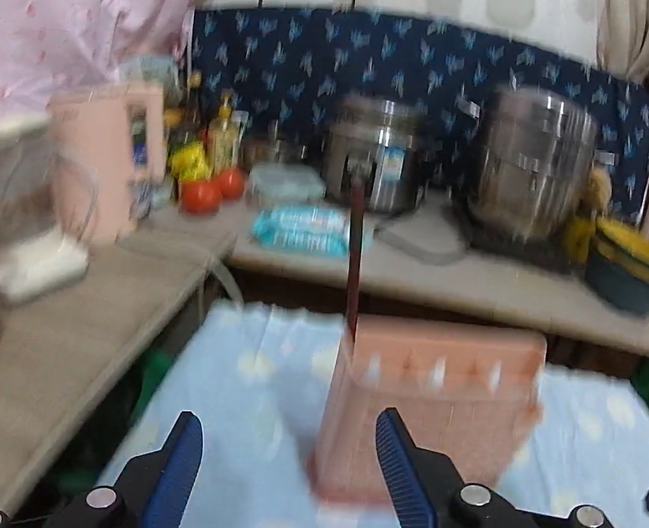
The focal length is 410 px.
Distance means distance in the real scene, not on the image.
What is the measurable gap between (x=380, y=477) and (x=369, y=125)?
29.26 inches

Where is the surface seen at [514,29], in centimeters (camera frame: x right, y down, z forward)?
(60.0, -74.1, 101.9)

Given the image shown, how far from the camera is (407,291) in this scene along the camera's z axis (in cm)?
64.6

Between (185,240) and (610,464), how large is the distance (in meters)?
0.69

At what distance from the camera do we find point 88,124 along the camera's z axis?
1.630 ft

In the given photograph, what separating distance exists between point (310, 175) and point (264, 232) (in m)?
0.30

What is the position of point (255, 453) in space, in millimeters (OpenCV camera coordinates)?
(-60, 169, 333)

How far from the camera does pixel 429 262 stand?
750 mm

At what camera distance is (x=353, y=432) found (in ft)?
0.87

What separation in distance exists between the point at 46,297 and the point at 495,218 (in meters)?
0.85

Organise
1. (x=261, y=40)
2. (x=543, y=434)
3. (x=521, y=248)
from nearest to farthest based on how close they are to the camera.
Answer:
(x=543, y=434), (x=521, y=248), (x=261, y=40)

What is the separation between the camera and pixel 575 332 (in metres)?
0.63

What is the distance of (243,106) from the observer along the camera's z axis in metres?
1.18

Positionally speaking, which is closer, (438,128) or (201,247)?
(201,247)

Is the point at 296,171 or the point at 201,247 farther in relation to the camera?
the point at 296,171

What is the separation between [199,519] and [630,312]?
90.8cm

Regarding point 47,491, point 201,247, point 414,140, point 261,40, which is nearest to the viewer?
point 47,491

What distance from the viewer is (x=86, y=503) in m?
0.06

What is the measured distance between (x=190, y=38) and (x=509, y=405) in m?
1.26

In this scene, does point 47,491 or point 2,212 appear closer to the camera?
point 47,491

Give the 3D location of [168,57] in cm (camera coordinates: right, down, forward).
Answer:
(-44.3, -62.9, 103.9)

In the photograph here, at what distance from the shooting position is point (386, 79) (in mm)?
1055

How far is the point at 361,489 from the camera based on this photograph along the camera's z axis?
29.1 cm
